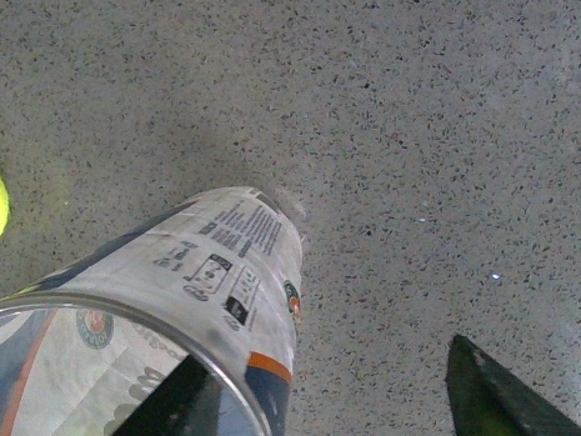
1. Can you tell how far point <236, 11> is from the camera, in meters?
0.270 meters
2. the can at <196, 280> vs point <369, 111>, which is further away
point <369, 111>
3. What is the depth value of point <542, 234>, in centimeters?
27.4 centimeters
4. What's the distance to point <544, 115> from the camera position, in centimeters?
26.3 centimeters
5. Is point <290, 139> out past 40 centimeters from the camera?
nope
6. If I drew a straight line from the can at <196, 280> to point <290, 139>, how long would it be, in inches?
7.2 inches
